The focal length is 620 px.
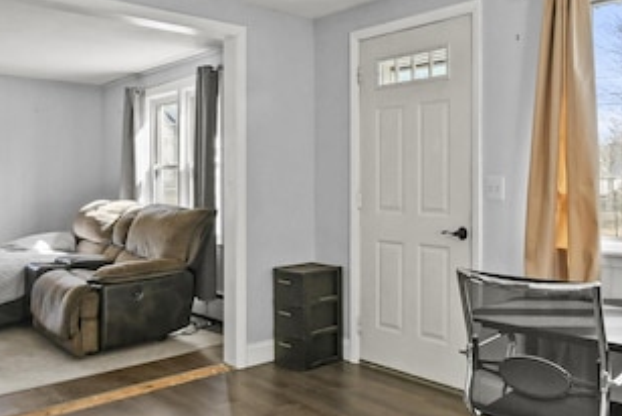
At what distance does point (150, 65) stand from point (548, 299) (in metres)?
5.35

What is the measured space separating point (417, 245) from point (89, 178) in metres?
5.12

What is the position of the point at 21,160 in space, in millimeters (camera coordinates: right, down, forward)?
(-3173, -547, 7163)

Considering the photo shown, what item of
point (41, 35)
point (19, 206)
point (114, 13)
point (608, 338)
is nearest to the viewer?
point (608, 338)

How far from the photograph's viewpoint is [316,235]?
463 cm

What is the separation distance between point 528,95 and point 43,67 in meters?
5.19

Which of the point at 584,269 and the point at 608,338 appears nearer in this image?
the point at 608,338

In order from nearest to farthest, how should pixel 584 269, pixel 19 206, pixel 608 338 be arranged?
pixel 608 338 → pixel 584 269 → pixel 19 206

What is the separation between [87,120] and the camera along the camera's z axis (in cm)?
764

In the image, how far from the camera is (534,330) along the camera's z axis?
6.47 ft

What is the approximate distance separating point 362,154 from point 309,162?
536 millimetres

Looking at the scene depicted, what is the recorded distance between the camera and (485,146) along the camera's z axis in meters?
3.40

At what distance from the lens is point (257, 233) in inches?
170

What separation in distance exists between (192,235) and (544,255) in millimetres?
3053

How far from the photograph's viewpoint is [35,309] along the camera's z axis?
5.08 m

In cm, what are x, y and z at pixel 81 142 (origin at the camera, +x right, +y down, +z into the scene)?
(-269, -80, 761)

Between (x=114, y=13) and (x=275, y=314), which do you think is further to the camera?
(x=275, y=314)

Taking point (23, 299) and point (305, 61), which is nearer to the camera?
point (305, 61)

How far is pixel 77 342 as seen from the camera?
14.8 feet

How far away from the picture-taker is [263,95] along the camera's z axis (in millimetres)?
4318

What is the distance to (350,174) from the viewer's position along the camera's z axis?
4.26 m

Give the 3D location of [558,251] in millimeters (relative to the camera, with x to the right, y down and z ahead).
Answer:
(1218, 210, 2931)

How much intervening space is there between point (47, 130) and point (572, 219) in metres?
6.26
